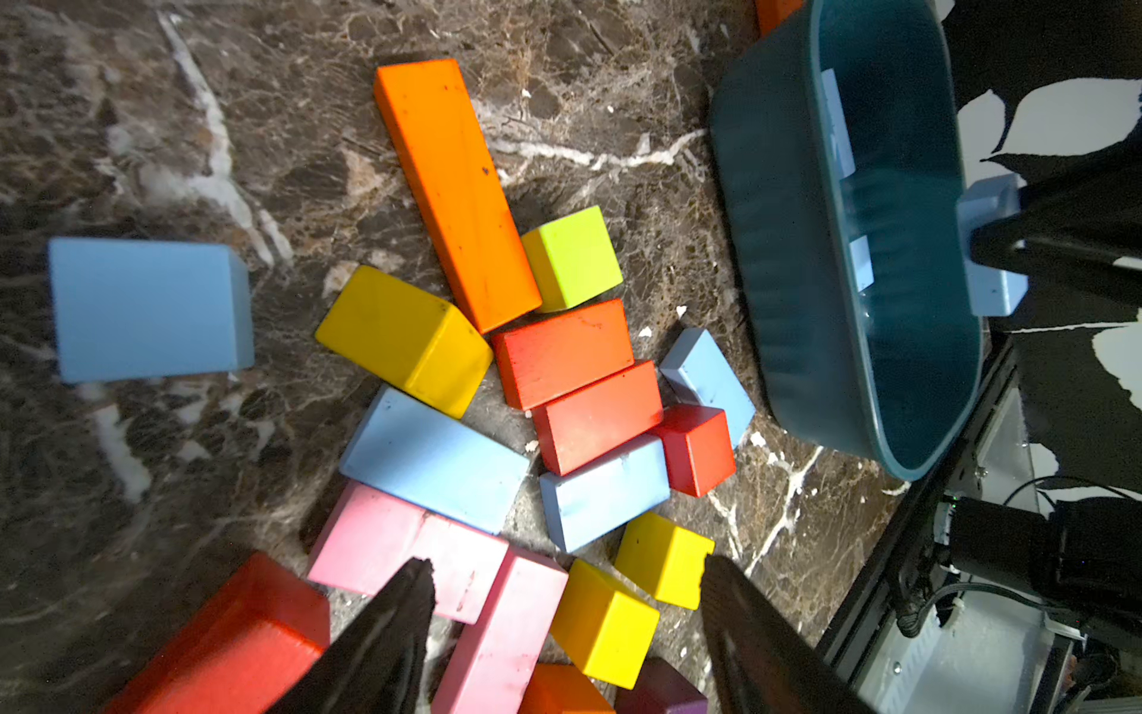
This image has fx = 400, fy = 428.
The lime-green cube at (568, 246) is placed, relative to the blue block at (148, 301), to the right in this shot.
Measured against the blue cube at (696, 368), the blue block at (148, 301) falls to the left in the image.
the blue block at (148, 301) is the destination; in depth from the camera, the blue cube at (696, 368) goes closer
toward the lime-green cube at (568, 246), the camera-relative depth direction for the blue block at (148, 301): farther
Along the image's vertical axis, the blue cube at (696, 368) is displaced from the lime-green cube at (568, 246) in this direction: down.
